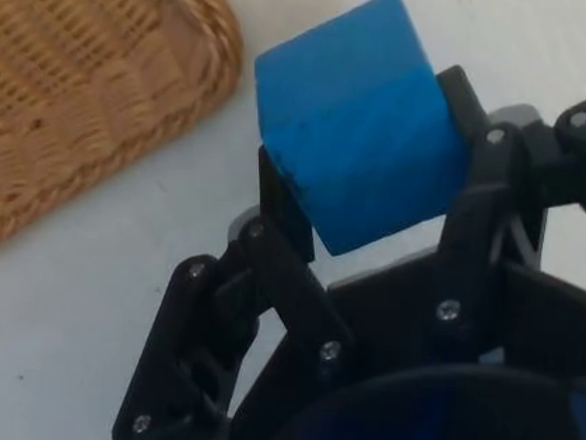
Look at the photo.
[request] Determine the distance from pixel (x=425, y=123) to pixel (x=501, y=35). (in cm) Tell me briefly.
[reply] 23.5 cm
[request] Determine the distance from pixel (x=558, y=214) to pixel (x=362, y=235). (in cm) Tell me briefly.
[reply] 27.7 cm
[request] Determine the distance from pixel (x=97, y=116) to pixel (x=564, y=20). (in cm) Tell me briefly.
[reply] 22.5 cm
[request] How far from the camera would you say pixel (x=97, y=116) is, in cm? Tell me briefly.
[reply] 40.2 cm, roughly.
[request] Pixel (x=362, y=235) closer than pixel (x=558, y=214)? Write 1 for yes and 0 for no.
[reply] 1
